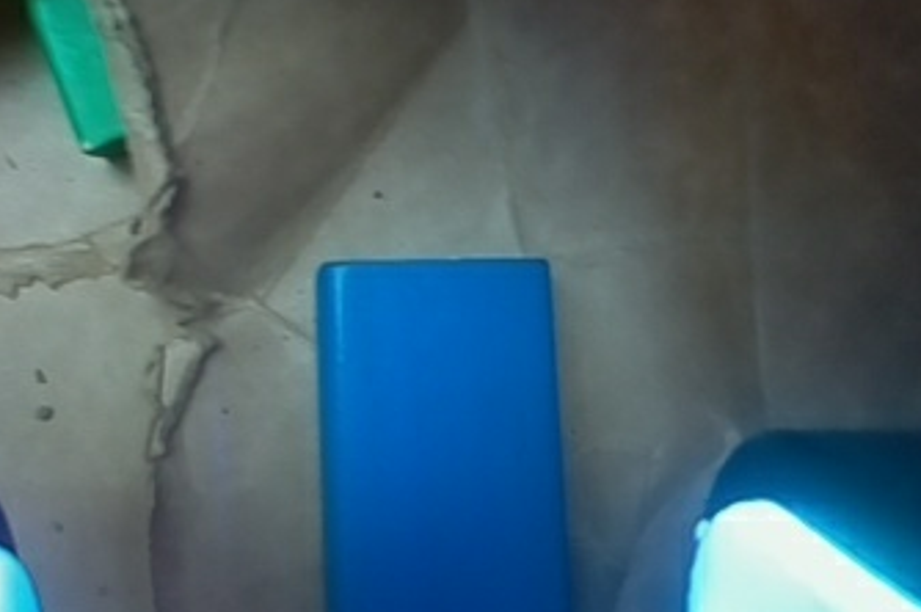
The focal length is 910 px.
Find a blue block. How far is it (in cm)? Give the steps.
Location: (437, 354)
Opposite edges: (326, 521), (563, 510)
Size in the image = sqrt((563 - 326)^2 + (521 - 510)^2) = 237 px
True size: about 3.0 cm
Depth = focal length * true size / size in the image = 910 * 3.0 / 237 = 11.5 cm
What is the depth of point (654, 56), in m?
0.124
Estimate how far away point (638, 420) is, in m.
0.125
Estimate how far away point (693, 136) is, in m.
0.122
